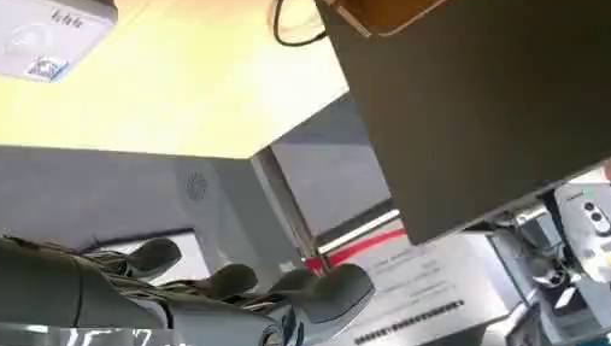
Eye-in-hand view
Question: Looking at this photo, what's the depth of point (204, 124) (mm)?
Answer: It's roughly 628 millimeters from the lens.

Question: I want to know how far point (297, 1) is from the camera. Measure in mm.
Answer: About 469 millimeters.

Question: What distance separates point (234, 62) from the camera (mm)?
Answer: Somewhere near 522 millimeters.

